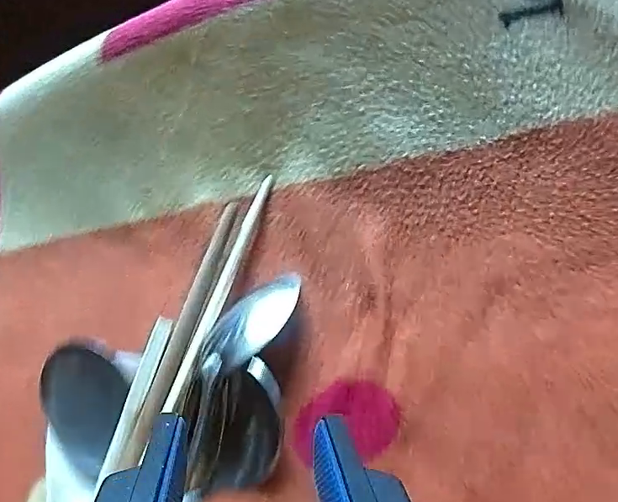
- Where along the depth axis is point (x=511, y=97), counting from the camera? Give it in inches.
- 6.4 inches
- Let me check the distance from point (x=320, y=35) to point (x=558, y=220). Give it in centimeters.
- 11.1 centimeters
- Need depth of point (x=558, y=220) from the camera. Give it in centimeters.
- 14.8 centimeters
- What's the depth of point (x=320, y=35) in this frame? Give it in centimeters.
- 19.1 centimeters
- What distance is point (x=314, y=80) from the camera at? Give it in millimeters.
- 194 millimeters
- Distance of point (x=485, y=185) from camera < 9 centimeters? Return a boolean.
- false
